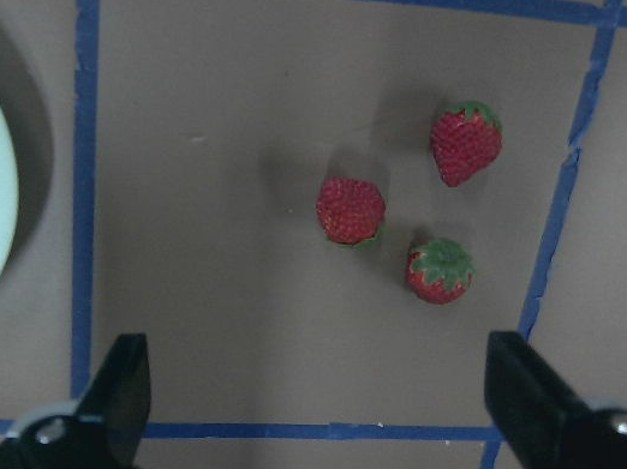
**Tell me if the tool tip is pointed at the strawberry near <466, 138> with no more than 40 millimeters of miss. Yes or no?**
No.

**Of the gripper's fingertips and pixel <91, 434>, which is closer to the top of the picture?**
The gripper's fingertips.

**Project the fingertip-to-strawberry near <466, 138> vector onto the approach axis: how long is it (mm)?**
101

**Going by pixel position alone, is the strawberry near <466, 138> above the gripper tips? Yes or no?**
Yes.

